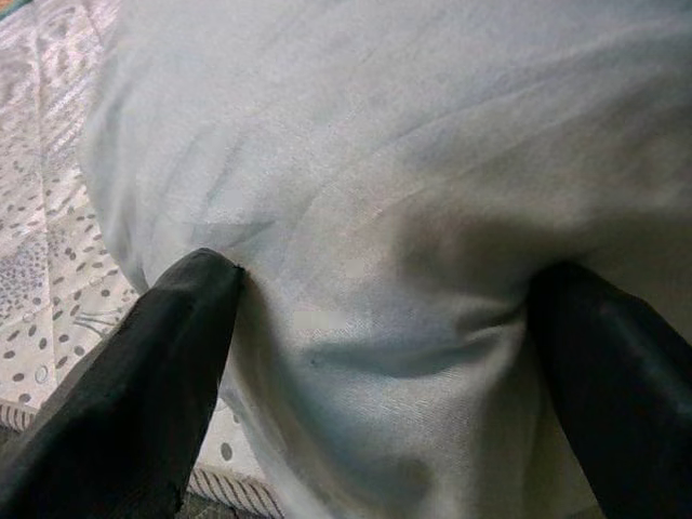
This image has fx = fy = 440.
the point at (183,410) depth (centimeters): 7.0
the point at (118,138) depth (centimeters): 15.0
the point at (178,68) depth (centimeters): 12.9
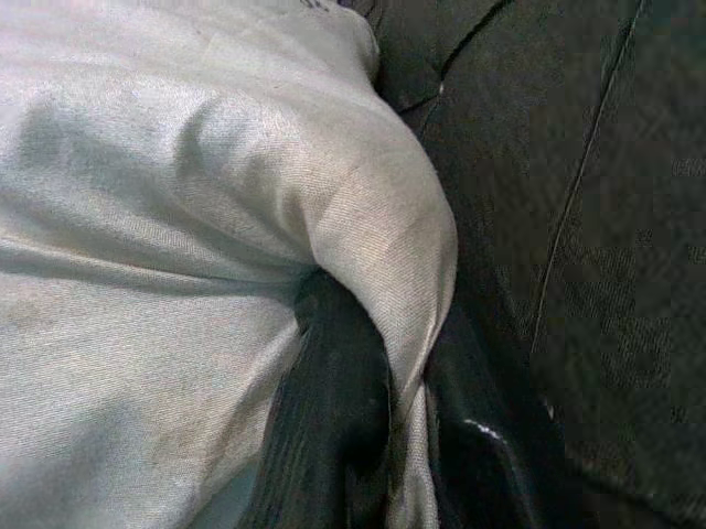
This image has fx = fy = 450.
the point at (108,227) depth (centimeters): 8.4
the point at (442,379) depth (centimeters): 6.3
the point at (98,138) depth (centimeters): 7.6
